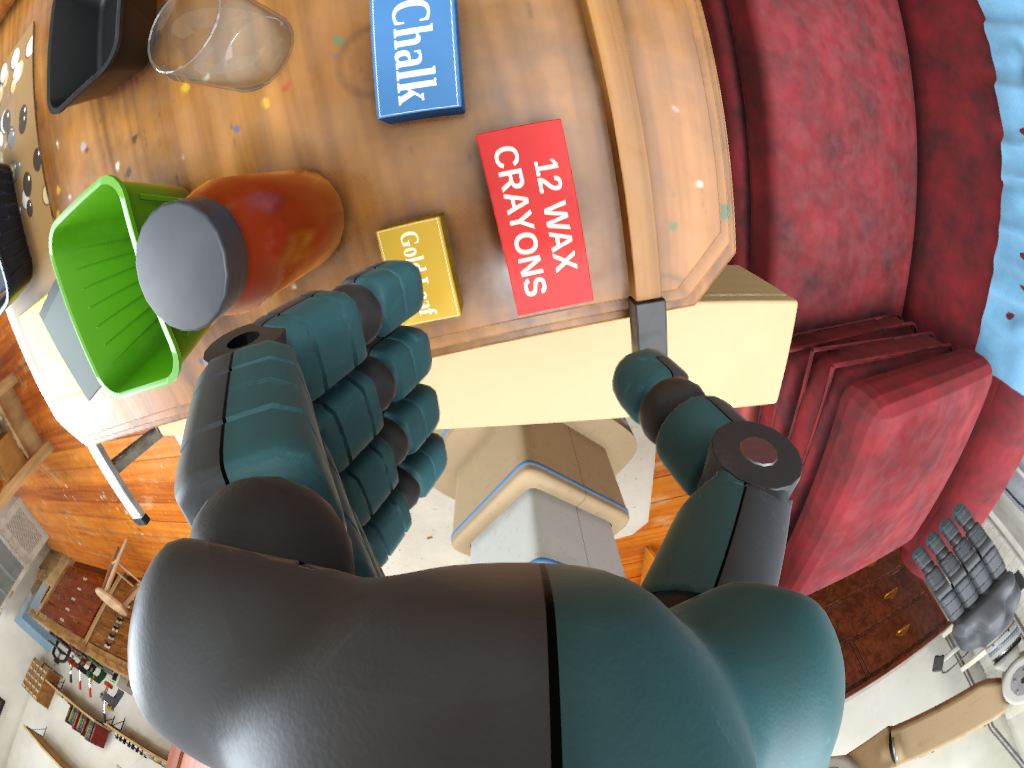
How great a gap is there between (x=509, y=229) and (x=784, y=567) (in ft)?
3.172

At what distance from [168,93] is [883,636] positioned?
2.623m

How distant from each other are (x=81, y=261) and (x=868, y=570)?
107.25 inches

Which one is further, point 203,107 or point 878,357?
point 878,357

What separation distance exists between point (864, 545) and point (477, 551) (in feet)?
3.030

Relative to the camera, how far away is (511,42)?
23.1 cm

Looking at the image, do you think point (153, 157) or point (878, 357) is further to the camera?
point (878, 357)

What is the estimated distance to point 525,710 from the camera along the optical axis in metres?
0.021

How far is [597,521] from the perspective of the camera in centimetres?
88.3

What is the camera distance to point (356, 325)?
0.381 ft

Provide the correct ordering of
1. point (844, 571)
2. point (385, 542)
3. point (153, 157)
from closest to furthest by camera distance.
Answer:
point (385, 542)
point (153, 157)
point (844, 571)

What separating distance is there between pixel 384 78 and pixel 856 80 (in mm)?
970

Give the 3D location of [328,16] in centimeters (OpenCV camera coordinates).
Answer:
(-14.6, -29.3, 20.4)

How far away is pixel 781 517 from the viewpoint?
0.287 feet

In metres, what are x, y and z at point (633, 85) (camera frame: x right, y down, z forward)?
(0.090, -0.221, 0.234)

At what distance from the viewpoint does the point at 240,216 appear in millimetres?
167

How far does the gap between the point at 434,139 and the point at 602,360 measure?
0.352 m

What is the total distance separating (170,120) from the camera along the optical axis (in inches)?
8.78

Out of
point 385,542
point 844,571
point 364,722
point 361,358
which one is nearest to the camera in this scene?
point 364,722

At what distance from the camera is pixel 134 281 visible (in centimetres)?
27.6

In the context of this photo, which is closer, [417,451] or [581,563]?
[417,451]

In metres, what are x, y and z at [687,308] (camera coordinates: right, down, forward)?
(0.227, -0.098, 0.484)

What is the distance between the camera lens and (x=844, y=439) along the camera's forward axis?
530mm
